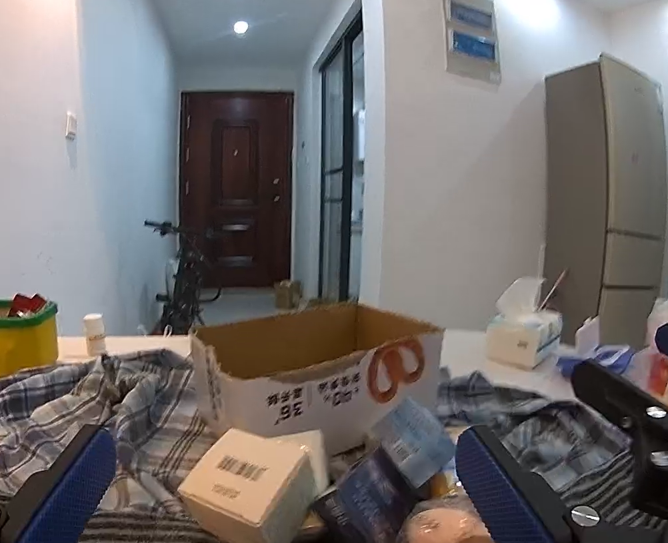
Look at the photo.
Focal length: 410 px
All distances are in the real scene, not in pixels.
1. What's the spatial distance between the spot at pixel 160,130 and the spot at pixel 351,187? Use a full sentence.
Taking depth into account, the spot at pixel 160,130 and the spot at pixel 351,187 are 158.1 centimeters apart.
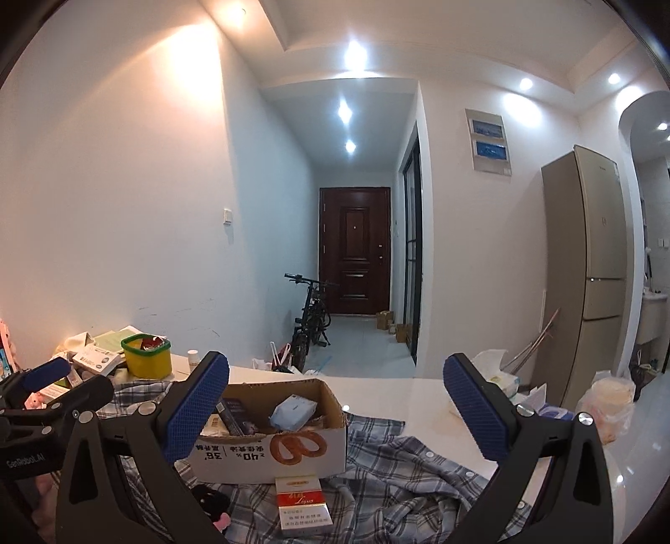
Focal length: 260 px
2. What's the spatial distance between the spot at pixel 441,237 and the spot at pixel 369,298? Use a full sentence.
Taking depth into account, the spot at pixel 441,237 and the spot at pixel 369,298 are 282.8 centimeters apart.
